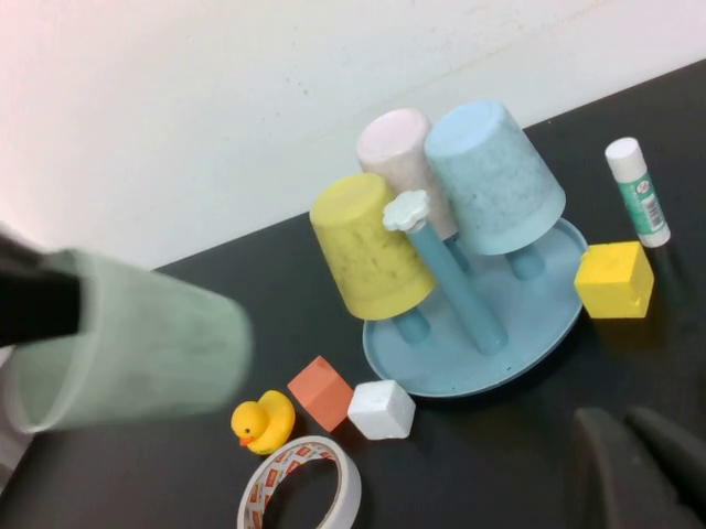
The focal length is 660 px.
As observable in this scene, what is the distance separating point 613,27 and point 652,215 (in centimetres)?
21.3

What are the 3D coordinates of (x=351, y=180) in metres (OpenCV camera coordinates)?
(0.004, -0.060, 0.427)

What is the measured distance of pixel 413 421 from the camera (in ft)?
1.450

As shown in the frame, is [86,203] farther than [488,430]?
Yes

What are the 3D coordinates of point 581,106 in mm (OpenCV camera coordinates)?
(214, -151, 605)

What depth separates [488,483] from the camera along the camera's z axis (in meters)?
0.384

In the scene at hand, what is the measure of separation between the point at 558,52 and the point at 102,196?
0.527 m

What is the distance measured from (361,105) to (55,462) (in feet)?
1.485

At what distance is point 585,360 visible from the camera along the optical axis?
1.333ft

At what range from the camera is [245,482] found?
0.489 m

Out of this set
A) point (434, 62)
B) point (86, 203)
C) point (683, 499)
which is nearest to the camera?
point (683, 499)

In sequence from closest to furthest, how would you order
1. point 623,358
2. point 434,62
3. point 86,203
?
point 623,358, point 434,62, point 86,203

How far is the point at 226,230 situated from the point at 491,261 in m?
0.388

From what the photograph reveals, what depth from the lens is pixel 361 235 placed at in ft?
1.305

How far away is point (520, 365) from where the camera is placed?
42.0 centimetres

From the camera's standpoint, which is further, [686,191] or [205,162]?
[205,162]

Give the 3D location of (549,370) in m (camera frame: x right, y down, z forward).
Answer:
(0.127, 0.061, 0.414)

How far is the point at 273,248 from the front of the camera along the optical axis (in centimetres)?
70.4

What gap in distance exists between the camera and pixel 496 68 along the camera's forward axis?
59.7 centimetres

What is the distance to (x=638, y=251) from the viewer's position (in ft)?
1.322

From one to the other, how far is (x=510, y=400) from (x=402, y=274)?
10.3 centimetres

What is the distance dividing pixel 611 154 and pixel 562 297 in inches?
3.83
